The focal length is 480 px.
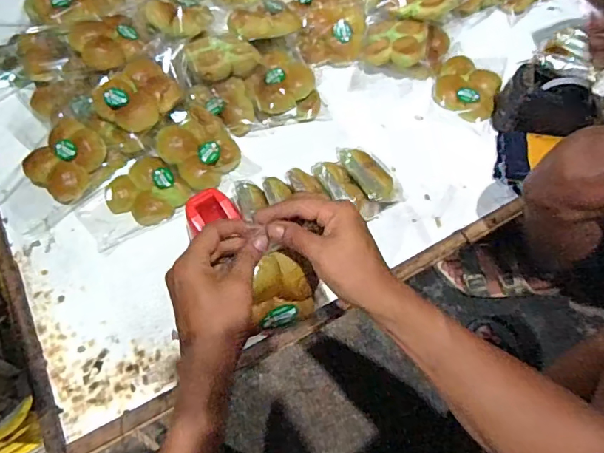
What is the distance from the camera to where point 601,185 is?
1.779ft

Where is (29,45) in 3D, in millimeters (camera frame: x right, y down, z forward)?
(-478, -319, 817)

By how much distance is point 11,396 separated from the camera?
622mm

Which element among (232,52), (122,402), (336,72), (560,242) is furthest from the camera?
(336,72)

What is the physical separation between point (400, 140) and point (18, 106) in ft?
2.22

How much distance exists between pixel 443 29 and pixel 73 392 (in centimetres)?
88.0

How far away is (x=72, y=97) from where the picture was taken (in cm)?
79.2

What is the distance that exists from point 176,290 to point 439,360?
23.0cm

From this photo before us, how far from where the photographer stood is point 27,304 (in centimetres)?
67.2

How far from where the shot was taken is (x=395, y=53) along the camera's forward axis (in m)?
0.83

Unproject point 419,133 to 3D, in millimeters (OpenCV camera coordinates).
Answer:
(206, -164, 832)

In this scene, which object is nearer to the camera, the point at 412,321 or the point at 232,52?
the point at 412,321

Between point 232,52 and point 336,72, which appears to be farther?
point 336,72

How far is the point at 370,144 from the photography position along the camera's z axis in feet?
2.65

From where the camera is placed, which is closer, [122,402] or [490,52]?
[122,402]

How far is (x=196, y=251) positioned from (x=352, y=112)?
527mm

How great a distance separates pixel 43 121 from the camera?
80.7 cm

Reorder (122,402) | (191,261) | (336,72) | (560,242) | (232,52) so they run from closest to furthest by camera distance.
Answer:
(191,261)
(122,402)
(560,242)
(232,52)
(336,72)

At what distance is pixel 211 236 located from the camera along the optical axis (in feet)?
1.32

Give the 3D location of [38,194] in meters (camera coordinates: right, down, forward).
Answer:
(-0.423, -0.051, 0.756)

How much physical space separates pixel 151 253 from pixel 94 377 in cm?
18.3

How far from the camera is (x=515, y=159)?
783 millimetres

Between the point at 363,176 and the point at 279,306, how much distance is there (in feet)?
0.92
